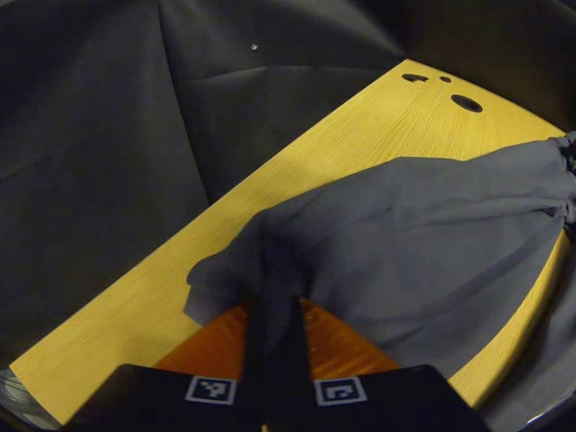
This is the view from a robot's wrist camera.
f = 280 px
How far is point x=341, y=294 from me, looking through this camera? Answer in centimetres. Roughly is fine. As far as I can tell, point x=341, y=294 is 15cm from the camera.
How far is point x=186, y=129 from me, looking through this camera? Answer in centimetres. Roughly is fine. As far as I can tell, point x=186, y=129 is 47cm from the camera.
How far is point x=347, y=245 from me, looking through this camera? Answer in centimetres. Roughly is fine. As far as I can tell, point x=347, y=245 is 16cm from the camera.
